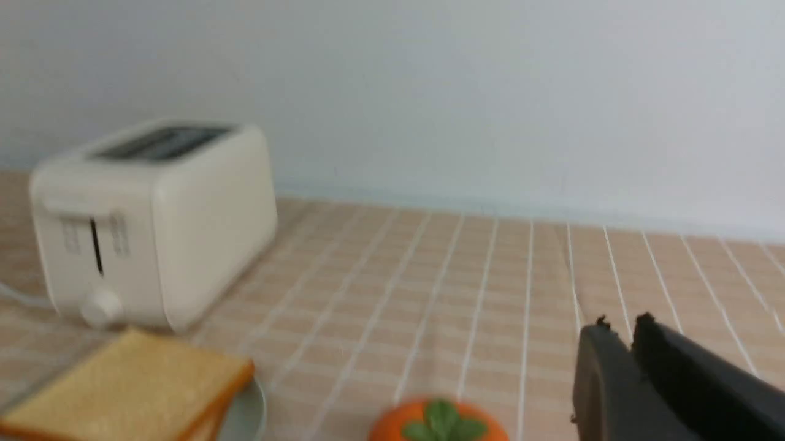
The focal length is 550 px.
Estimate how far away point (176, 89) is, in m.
0.86
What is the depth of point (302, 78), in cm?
80.5
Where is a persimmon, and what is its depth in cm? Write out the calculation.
Position in the image: (426, 420)
Endpoints: (378, 419), (493, 419)
Apparent size = 493 − 378 = 115 px
Real size ≈ 7.0 cm
Distance = focal length × real size / apparent size = 550 × 7.0 / 115 = 33.5 cm
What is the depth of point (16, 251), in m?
0.66
